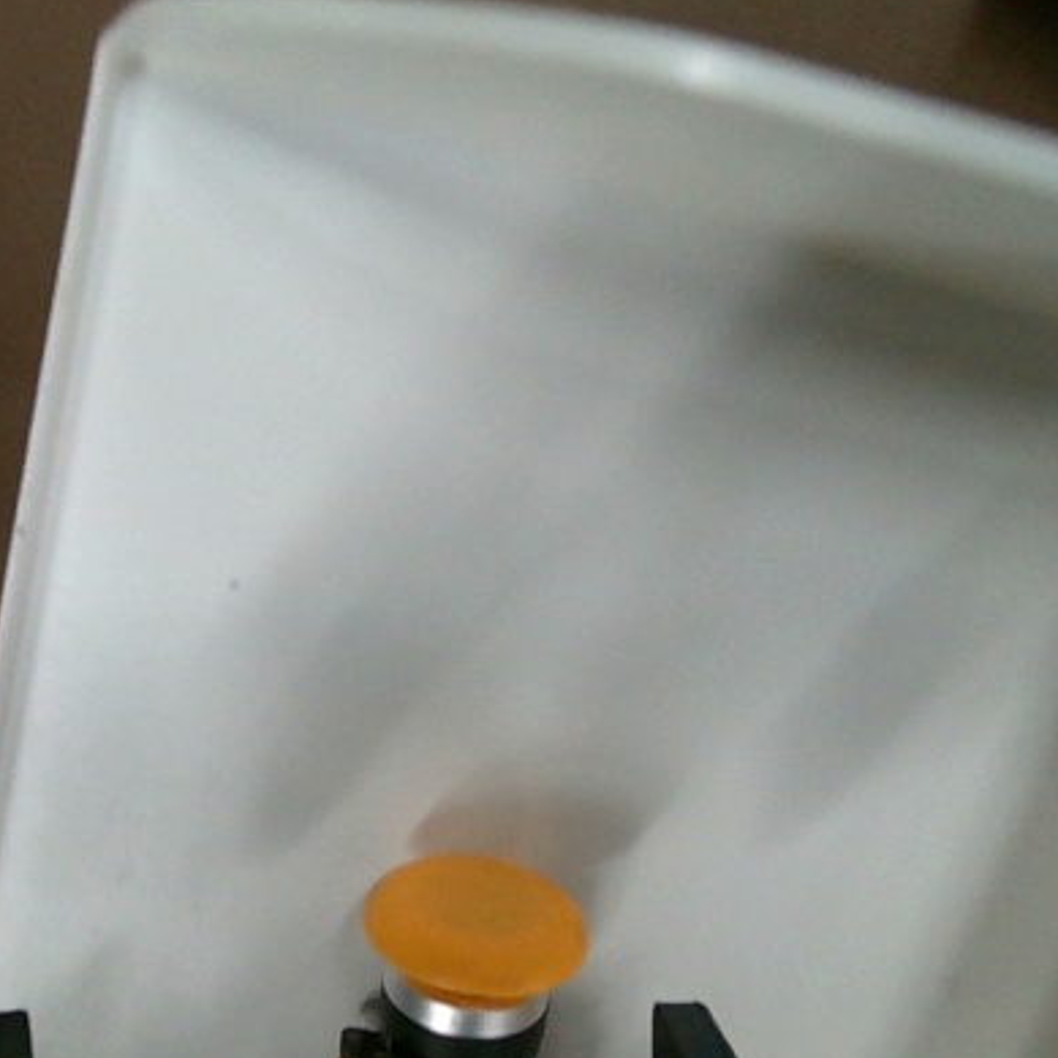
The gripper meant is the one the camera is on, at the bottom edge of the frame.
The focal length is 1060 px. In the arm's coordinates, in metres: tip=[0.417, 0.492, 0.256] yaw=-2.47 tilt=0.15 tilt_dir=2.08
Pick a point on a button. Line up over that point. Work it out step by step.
Button: at (461, 1032)
Going straight down, the gripper lands at: (357, 930)
Error right in the picture ≈ 0.019 m
Error up in the picture ≈ -0.014 m
Picture right, in the arm's axes = (cos(yaw), sin(yaw)) = (cos(-2.47), sin(-2.47)) = (-0.783, -0.622)
Picture up, in the arm's axes = (-sin(yaw), cos(yaw)) = (0.622, -0.783)
Move = error right · picture right + error up · picture up = 0.019 · (-0.783, -0.622) + (-0.014) · (0.622, -0.783) = (-0.024, -0.001) m
Goal = tip + move = (0.417, 0.492) + (-0.024, -0.001) = (0.393, 0.491) m
Distance to move = √((-0.024)² + (-0.001)²) = 0.024 m
Lined up already (within 0.02 m)? 0.024 ≥ 0.02, so no
